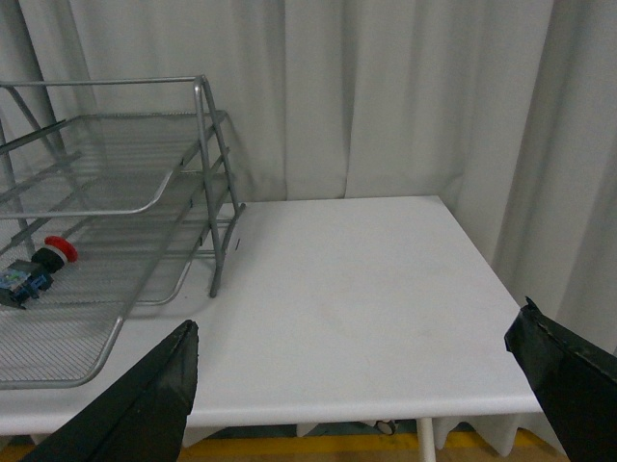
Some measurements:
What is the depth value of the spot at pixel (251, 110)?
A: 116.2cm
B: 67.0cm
B

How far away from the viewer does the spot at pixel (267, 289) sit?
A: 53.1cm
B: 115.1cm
A

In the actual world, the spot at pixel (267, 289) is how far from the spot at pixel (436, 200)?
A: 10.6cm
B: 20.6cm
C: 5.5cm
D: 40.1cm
D

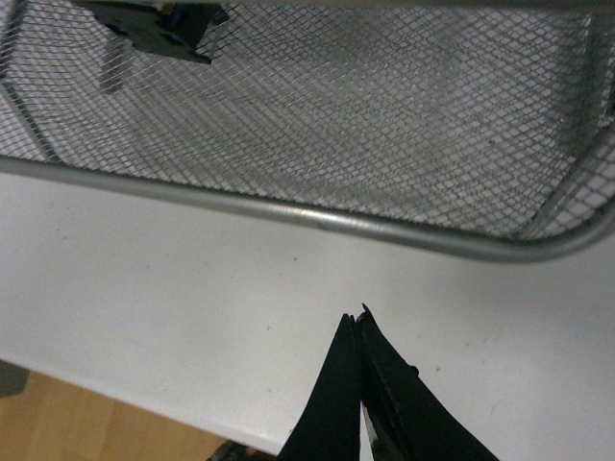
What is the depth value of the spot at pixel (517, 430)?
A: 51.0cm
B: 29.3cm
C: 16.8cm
C

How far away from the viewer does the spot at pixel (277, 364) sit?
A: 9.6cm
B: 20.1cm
B

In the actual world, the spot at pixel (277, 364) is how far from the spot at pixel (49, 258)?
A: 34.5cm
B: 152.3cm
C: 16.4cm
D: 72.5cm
C

